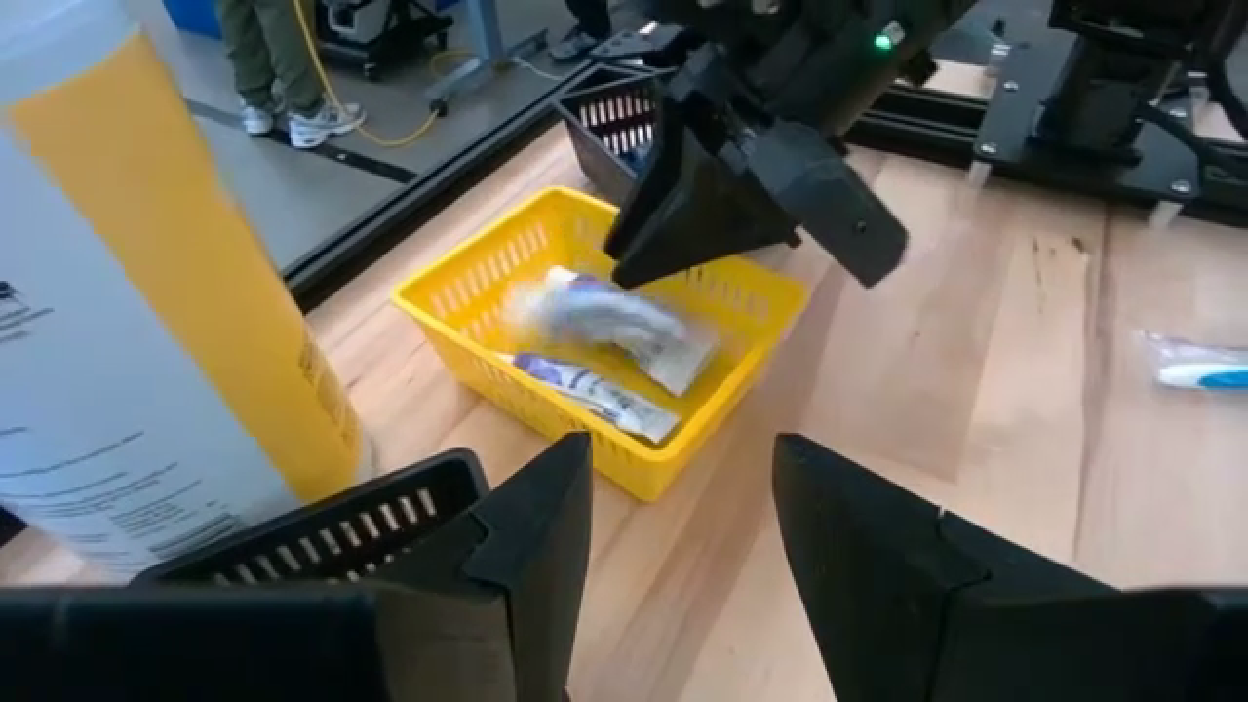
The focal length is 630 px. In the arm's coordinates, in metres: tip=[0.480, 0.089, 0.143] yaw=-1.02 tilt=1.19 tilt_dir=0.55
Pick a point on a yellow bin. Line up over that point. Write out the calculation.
Yellow bin: pixel (738, 295)
Where the gripper would land: below the image
Gap right in the image ≈ 0.040 m
Gap up in the image ≈ 0.166 m
Image right, in the arm's axes = (cos(yaw), sin(yaw)) = (cos(-1.02), sin(-1.02)) = (0.523, -0.852)
Image up, in the arm's axes = (-sin(yaw), cos(yaw)) = (0.852, 0.523)
Move = gap right * image right + gap up * image up = 0.040 * (0.523, -0.852) + 0.166 * (0.852, 0.523) = (0.162, 0.053) m
Goal = tip + move = (0.480, 0.089) + (0.162, 0.053) = (0.642, 0.142) m
Length of the move = sqrt(0.162^2 + 0.053^2) = 0.170 m
Lined up before the move (within 0.02 m)? 0.170 >= 0.02, so no
